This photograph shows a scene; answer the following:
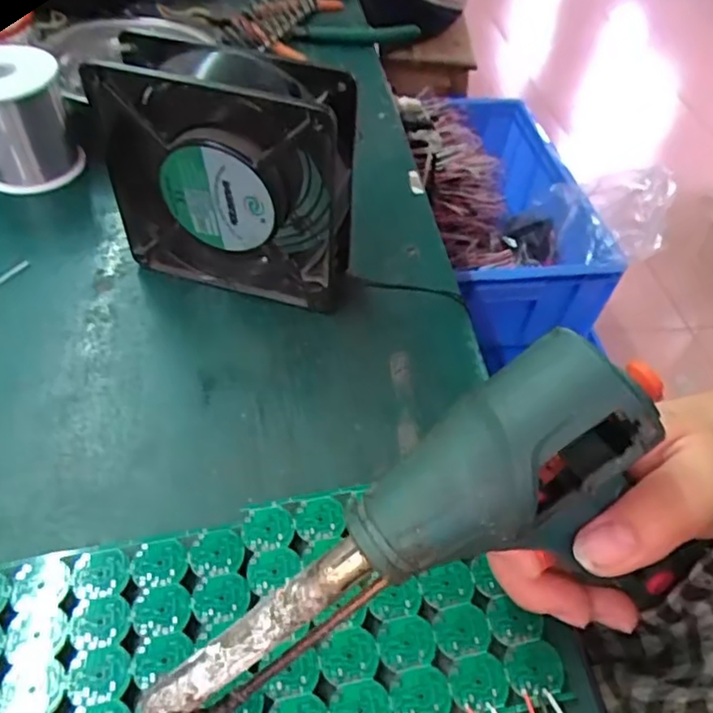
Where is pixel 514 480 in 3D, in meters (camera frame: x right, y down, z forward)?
(0.041, 0.032, 0.166)

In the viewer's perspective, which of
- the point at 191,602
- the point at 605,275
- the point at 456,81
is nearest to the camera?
the point at 191,602

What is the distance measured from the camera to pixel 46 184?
41.8 cm

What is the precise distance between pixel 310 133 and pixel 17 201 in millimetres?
239

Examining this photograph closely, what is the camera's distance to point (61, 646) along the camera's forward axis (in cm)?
22.5

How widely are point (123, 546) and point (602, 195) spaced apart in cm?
88.8

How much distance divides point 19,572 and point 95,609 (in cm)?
3.4

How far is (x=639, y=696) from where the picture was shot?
0.226 meters

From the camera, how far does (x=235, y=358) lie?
326 millimetres

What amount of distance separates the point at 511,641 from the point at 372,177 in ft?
1.032

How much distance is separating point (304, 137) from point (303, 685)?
0.218 m

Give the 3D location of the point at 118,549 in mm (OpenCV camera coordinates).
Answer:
(-94, 76, 250)

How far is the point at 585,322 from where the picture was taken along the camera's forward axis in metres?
1.001

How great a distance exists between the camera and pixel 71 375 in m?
0.315

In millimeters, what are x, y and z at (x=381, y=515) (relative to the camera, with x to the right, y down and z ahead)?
(7, 44, 175)

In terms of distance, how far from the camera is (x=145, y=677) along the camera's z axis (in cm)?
22.0

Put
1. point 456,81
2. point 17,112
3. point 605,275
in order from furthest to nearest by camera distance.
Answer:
point 456,81
point 605,275
point 17,112

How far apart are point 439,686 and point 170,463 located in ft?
0.477

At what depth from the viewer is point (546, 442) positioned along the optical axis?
0.165 m

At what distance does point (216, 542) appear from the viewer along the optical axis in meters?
0.255

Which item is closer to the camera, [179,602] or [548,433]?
[548,433]

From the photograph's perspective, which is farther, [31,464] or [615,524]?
[31,464]
